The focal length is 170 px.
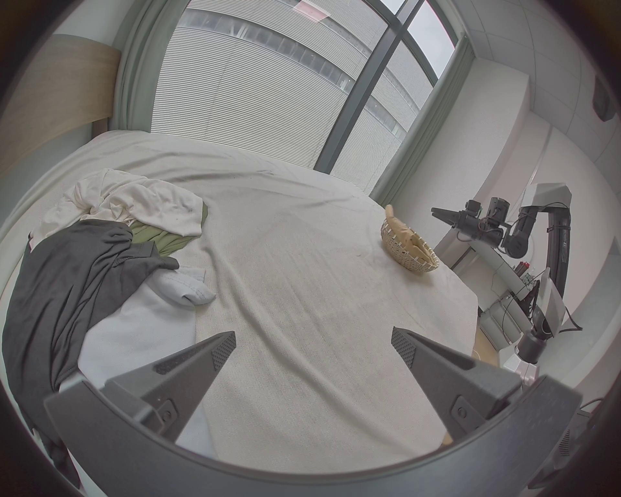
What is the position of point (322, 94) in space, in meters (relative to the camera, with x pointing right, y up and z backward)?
(0.098, 1.176, -0.996)

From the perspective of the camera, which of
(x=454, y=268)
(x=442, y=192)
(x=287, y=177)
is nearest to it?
(x=287, y=177)

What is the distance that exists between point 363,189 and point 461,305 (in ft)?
4.79

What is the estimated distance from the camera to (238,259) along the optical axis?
0.28 m

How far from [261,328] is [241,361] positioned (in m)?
0.05

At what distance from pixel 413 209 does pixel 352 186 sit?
89.1 centimetres

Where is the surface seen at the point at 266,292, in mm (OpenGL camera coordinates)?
(-70, -69, -257)

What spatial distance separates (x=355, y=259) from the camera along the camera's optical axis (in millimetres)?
448

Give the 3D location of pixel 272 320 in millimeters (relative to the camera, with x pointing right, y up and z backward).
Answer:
(-54, -102, -225)

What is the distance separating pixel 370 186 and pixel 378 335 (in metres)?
1.77

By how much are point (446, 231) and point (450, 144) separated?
3.277 ft

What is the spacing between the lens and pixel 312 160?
4.468 feet

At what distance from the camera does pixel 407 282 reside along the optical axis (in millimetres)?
468

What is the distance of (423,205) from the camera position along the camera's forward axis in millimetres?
1646

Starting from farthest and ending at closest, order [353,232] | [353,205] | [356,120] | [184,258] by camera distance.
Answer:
1. [356,120]
2. [353,205]
3. [353,232]
4. [184,258]

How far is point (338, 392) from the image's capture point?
175 millimetres

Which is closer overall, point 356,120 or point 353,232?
point 353,232

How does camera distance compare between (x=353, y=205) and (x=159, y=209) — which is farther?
(x=353, y=205)

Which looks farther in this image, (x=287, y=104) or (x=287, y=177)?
(x=287, y=104)

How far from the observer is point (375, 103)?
1.10 m

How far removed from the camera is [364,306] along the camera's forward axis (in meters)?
0.32

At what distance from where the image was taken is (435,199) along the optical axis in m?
1.55

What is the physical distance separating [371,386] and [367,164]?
1760 millimetres
